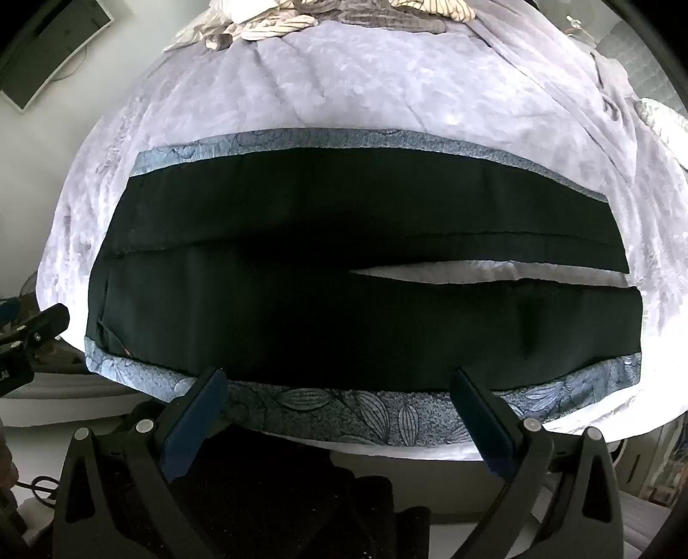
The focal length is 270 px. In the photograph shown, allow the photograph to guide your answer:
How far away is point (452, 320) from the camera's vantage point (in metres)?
0.20

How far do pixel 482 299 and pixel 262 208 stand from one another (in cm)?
22.6

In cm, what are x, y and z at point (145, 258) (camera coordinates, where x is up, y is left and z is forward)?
(4.0, 23.2, 25.5)

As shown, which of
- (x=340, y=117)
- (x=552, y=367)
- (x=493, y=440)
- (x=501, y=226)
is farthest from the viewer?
(x=340, y=117)

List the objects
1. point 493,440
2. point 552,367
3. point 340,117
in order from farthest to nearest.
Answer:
point 340,117 > point 552,367 > point 493,440

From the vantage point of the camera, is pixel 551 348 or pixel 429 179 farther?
pixel 429 179

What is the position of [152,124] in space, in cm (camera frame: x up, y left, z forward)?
(33.4, 37.0, 34.7)

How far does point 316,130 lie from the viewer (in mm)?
283

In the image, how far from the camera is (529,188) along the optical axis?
0.24 m

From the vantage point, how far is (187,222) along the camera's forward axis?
25.7 cm

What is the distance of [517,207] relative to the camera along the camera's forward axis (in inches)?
9.08

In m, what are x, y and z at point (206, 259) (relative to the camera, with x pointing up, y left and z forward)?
(0.033, 0.133, 0.242)

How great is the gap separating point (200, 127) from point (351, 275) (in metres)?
0.35

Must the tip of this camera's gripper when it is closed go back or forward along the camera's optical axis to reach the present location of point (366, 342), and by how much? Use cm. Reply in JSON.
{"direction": "forward", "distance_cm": 7.8}

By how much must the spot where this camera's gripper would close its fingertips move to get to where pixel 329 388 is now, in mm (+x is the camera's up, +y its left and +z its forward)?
(-40, 8, 71)

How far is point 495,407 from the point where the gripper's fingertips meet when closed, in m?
0.08

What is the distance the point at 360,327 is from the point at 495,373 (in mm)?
125

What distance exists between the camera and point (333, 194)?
243 millimetres

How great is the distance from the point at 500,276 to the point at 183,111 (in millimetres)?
560

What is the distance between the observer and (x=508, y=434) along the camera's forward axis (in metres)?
0.06

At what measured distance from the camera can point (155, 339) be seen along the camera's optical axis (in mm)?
225

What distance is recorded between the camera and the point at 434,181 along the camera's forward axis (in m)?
0.24

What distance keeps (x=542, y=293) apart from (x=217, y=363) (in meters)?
0.32

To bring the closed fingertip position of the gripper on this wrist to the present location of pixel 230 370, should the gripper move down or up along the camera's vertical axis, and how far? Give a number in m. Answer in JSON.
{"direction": "down", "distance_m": 0.032}

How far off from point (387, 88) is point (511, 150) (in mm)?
195

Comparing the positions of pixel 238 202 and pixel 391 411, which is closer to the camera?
pixel 391 411
